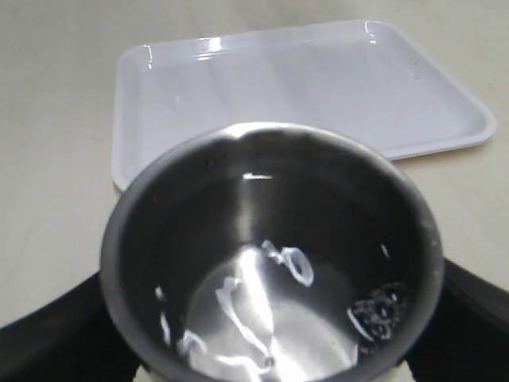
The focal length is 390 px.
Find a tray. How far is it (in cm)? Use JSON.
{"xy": [354, 79], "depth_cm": 33.8}
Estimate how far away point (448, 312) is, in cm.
8.2
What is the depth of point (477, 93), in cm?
32.5
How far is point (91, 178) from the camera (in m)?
0.25
